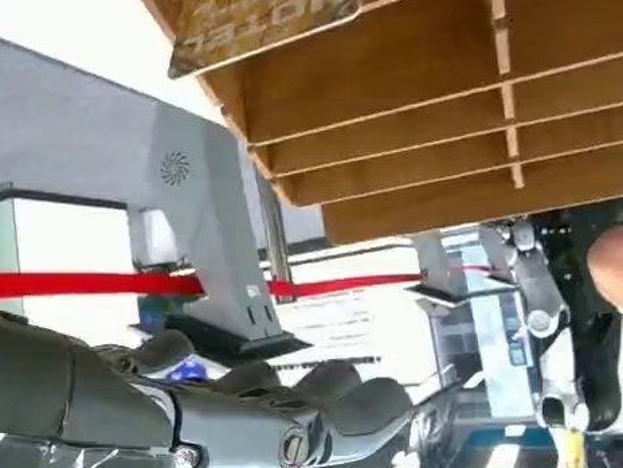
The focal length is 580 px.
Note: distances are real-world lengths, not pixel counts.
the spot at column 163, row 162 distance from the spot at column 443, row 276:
2.3 meters
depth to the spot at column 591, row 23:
0.2 meters
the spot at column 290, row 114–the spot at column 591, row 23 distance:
0.1 meters
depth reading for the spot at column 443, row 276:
3.5 meters
